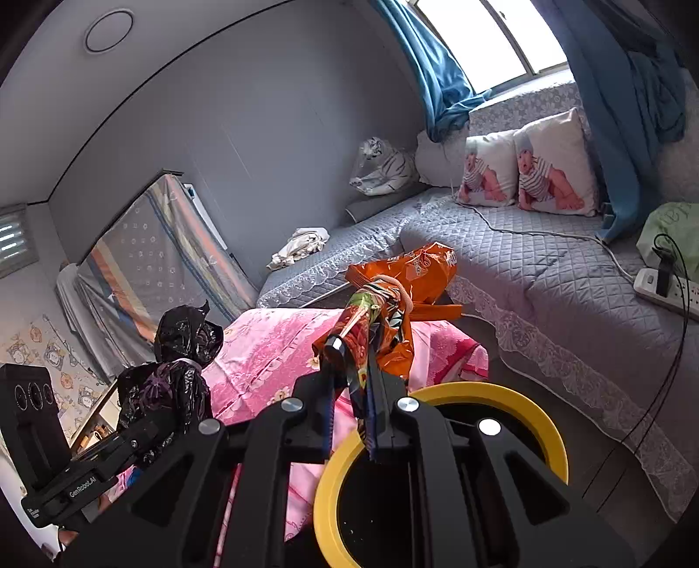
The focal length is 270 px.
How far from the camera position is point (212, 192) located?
2.158 metres

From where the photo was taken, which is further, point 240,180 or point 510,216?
point 240,180

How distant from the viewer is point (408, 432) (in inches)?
2.78

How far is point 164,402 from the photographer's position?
129mm

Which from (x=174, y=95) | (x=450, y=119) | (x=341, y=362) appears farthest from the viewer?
(x=174, y=95)

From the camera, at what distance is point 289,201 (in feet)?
7.570

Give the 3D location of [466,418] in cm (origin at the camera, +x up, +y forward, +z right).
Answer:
(-16.7, 28.1, 14.5)

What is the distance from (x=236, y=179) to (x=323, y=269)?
1396 millimetres

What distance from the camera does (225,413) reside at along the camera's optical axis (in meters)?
0.428

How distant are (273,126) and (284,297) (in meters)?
1.631

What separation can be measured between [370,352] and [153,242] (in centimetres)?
229.3

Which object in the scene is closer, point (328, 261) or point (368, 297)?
point (368, 297)

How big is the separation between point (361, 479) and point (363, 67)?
2.920 metres

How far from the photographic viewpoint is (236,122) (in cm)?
199.6

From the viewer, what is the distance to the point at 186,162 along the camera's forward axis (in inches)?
79.16

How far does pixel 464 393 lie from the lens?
0.286m

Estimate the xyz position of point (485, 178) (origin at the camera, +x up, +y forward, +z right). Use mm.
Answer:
(495, 1078, 636)

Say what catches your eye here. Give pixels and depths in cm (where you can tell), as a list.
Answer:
- grey quilted bench [546, 278]: 50.7 cm
- power strip [668, 288]
- orange snack wrapper [406, 278]: 16.2 cm
